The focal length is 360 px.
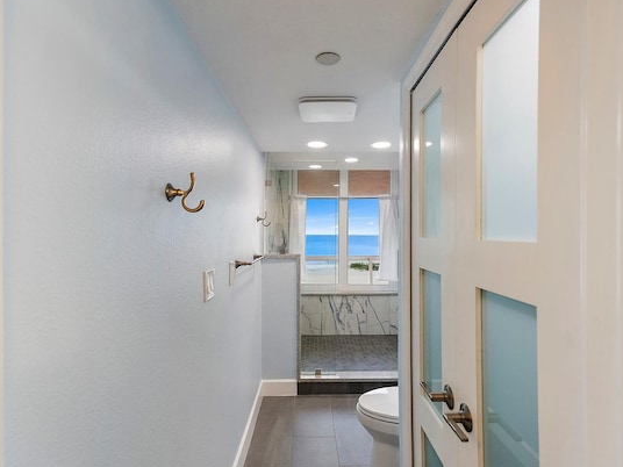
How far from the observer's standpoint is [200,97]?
142cm

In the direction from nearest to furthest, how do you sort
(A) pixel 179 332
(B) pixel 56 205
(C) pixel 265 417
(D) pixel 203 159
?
(B) pixel 56 205 → (A) pixel 179 332 → (D) pixel 203 159 → (C) pixel 265 417

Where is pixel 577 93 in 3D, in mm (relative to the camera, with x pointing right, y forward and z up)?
(410, 544, 216)

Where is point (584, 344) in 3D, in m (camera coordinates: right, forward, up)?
(0.40, 0.52, -0.16)

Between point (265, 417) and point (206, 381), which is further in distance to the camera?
point (265, 417)

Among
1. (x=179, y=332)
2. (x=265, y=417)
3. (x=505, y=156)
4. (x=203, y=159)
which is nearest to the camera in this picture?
(x=505, y=156)

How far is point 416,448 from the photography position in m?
1.37

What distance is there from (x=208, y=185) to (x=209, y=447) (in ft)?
3.74

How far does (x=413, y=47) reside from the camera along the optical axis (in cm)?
132

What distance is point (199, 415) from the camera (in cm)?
143

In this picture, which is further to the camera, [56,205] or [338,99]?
[338,99]

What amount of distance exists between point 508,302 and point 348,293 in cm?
369

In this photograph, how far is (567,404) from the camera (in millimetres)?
566

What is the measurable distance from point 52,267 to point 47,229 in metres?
0.07

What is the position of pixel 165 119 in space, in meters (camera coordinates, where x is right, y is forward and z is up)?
(-0.44, 1.08, 0.34)

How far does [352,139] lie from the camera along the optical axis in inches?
107

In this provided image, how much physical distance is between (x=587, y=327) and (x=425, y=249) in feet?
2.46

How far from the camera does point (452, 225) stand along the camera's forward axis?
1.01 meters

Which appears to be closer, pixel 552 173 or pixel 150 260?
pixel 552 173

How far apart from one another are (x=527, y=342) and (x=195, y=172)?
1.18 metres

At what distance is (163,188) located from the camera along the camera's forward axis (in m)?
1.08

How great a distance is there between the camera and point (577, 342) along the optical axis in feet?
1.77

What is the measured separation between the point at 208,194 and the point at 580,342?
4.44 ft
